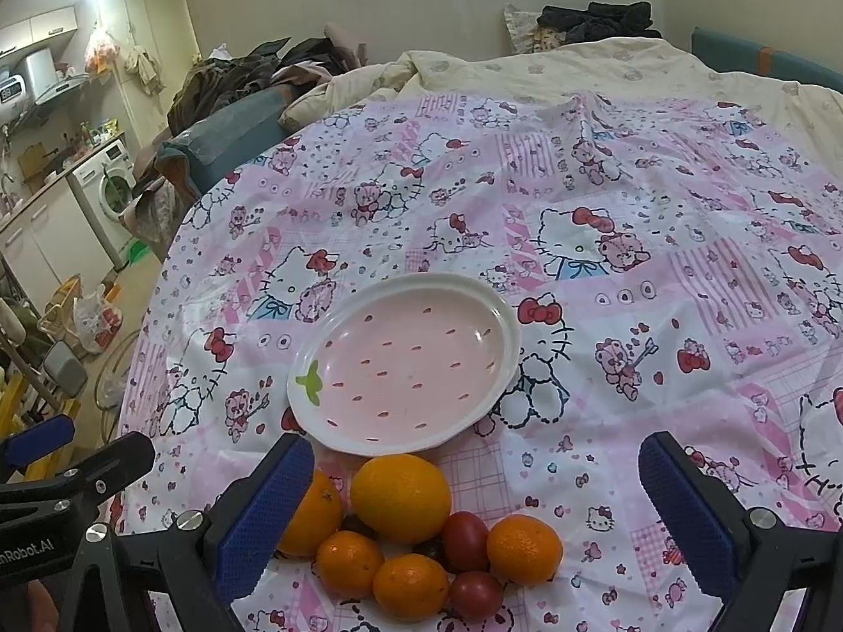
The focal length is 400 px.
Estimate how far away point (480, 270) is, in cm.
40.5
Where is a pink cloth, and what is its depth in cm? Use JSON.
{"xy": [685, 283], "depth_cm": 33.3}
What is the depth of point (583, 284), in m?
0.359
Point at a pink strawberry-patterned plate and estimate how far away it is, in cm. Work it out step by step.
Position in the image: (503, 309)
Endpoints: (298, 420), (512, 310)
Apparent size = sqrt((512 - 298)^2 + (420 - 310)^2) = 241 px
Actual size ≈ 19.4 cm
Depth = focal length * actual size / apparent size = 400 * 19.4 / 241 = 32.2 cm
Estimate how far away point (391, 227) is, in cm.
47.5
